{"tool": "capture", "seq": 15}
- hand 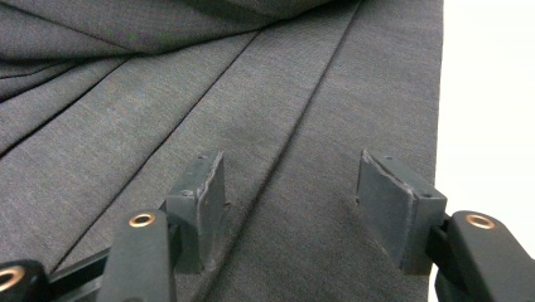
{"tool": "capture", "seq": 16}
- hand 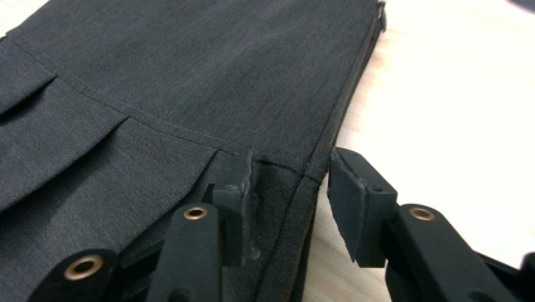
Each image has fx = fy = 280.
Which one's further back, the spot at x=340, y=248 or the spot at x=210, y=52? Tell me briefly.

The spot at x=210, y=52, by depth.

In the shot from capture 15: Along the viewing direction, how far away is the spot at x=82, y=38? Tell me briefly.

149 mm from the camera.

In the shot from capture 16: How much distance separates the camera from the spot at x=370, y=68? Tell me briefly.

162 mm or so.

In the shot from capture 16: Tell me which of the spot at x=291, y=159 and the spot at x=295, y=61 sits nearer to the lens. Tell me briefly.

That would be the spot at x=291, y=159.

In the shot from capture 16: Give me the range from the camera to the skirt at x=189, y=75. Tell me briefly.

Looks like 129 mm.

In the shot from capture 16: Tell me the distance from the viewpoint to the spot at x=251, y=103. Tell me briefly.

Estimated at 112 mm.

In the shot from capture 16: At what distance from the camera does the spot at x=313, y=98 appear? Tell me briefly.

It's about 109 mm away.

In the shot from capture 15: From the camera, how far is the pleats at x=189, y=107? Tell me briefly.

Depth: 146 mm.

